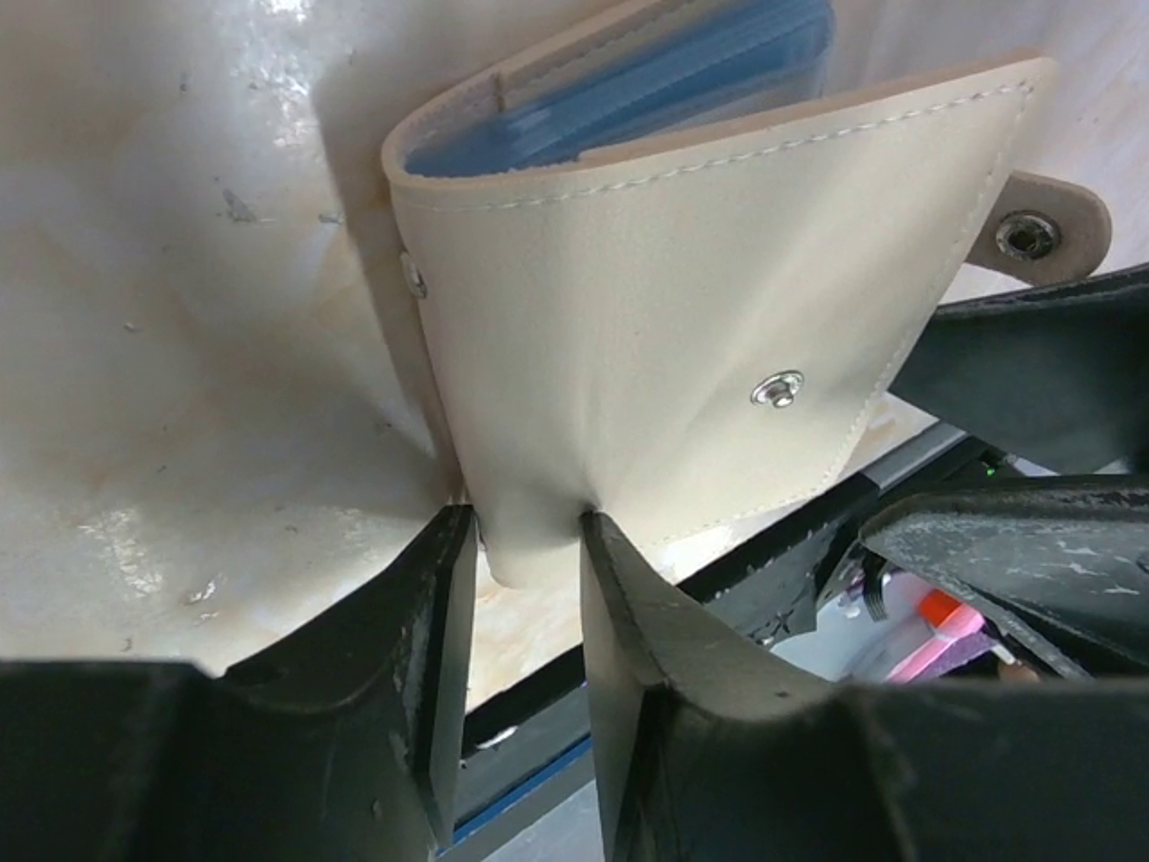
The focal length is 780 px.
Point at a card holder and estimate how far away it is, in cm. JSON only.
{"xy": [686, 279], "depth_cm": 10.0}
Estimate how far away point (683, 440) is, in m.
0.133
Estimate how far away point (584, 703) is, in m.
0.293
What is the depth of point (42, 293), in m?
0.079
